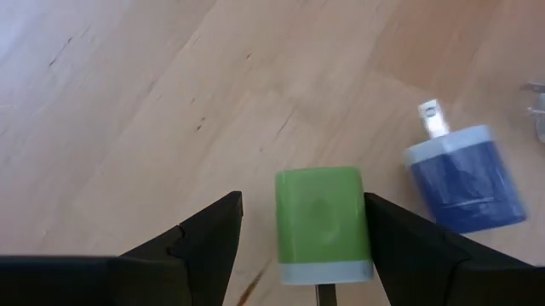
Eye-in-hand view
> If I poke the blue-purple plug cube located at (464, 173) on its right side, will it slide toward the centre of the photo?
yes
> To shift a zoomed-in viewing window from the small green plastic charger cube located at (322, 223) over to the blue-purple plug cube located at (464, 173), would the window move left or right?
right
